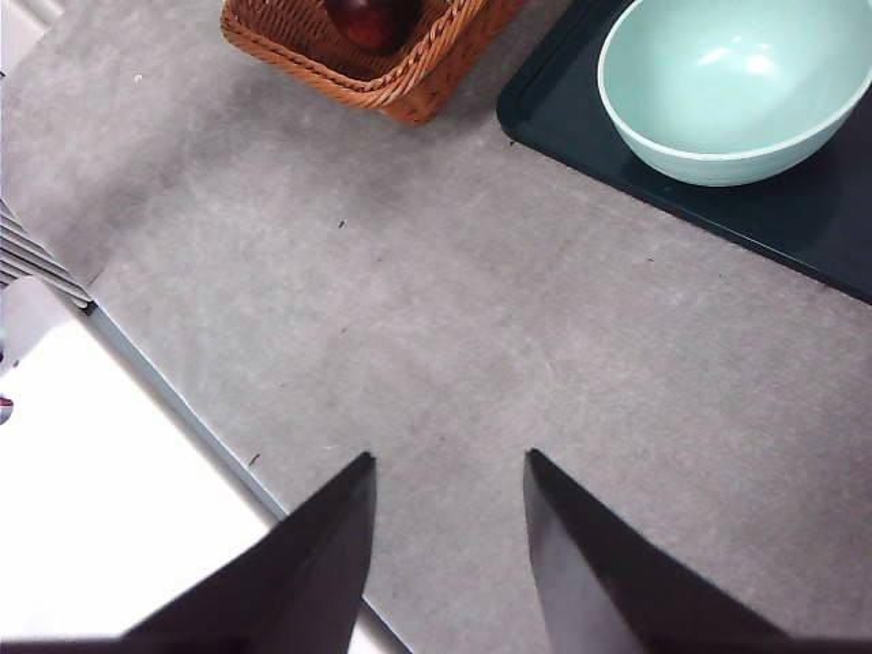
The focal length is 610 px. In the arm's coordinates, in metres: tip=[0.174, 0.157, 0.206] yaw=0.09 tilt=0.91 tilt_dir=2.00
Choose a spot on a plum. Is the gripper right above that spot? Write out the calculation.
Plum: pixel (371, 21)
Going straight down, the gripper lands at: (603, 565)
Gap right in the image ≈ -0.106 m
Gap up in the image ≈ 0.335 m
Image right, in the arm's axes = (cos(yaw), sin(yaw)) = (cos(0.09), sin(0.09)) = (0.996, 0.090)
Image up, in the arm's axes = (-sin(yaw), cos(yaw)) = (-0.090, 0.996)
Move = gap right × image right + gap up × image up = -0.106 × (0.996, 0.090) + 0.335 × (-0.090, 0.996) = (-0.136, 0.324) m
New position = tip + move = (0.174, 0.157) + (-0.136, 0.324) = (0.038, 0.481) m
Length of the move = √((-0.136)² + 0.324²) = 0.351 m
Lined up (within 0.02 m)? 0.351 ≥ 0.02, so no
